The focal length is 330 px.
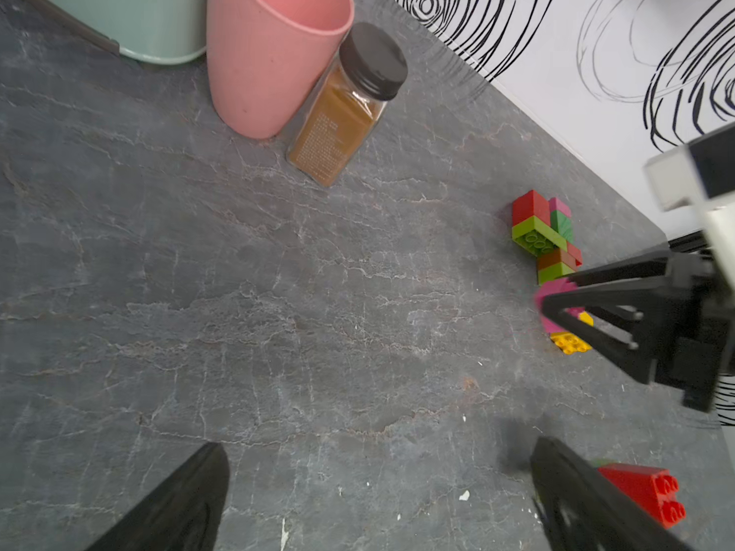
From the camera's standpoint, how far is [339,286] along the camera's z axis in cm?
26.4

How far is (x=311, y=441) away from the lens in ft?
0.719

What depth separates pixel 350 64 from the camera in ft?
0.636

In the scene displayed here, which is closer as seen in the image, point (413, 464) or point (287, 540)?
point (287, 540)

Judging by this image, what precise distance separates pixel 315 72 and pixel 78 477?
9.18 inches

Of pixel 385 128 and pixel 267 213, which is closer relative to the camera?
pixel 267 213

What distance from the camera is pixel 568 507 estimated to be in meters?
0.077

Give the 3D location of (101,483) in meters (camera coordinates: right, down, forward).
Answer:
(-0.127, 0.093, 0.165)

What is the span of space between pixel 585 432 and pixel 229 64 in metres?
0.467

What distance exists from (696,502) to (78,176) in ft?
2.499

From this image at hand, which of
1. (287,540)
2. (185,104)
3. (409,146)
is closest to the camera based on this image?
(287,540)

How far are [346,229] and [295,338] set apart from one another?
97 millimetres

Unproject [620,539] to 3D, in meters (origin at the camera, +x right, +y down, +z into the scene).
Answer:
(0.047, 0.045, 0.061)

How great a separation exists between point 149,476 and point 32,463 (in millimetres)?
47

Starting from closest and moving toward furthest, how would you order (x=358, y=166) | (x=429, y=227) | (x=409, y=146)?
1. (x=358, y=166)
2. (x=429, y=227)
3. (x=409, y=146)

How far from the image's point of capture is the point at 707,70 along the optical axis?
460 millimetres

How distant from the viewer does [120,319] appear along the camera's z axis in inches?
7.36

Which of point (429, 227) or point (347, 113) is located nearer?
point (347, 113)

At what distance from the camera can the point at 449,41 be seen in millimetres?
474

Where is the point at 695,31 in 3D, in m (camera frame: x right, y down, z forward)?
(0.433, -0.301, 0.424)

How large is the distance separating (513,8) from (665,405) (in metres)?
0.581

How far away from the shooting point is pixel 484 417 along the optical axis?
302mm

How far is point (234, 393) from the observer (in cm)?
20.5
